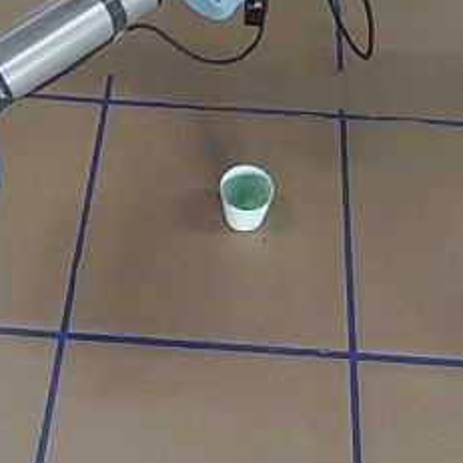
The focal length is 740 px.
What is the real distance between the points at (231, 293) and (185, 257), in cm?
8.8
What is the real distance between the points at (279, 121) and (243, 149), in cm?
8.4
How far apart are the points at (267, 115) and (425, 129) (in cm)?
26.2
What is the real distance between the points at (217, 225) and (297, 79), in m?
0.320
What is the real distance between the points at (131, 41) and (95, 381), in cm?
60.8
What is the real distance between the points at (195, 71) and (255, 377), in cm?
53.6
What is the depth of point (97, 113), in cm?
124.2
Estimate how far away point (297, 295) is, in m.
1.056
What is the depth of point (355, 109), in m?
1.254
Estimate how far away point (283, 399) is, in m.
0.975
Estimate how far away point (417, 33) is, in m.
1.346
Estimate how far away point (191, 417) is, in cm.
95.9
